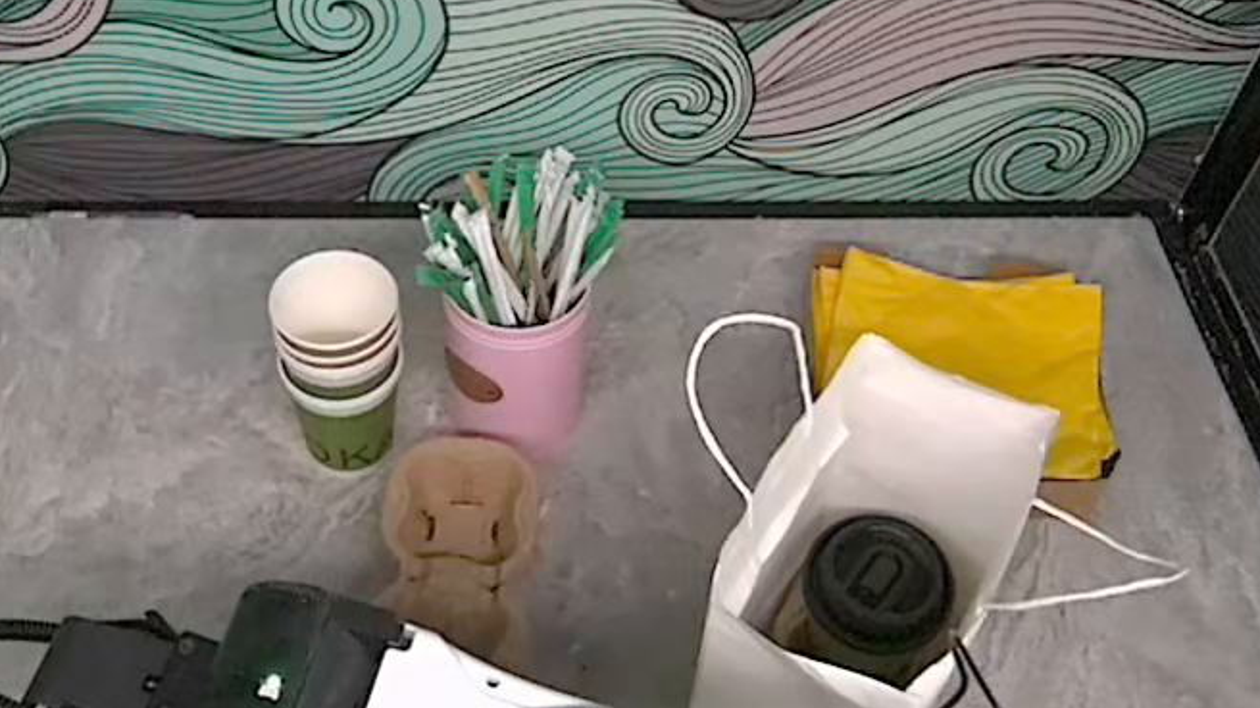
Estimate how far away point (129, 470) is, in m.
1.064
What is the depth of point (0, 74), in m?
1.164
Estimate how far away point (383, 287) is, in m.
0.962
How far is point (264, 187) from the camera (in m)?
1.251
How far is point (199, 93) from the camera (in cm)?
119.6
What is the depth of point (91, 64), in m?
1.155
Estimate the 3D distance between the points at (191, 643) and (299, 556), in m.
0.439
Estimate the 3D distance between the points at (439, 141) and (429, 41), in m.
0.098
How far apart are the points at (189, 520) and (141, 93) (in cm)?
38.1
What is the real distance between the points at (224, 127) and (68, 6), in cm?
17.0
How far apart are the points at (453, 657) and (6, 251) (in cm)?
81.1
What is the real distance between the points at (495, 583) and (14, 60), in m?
0.605
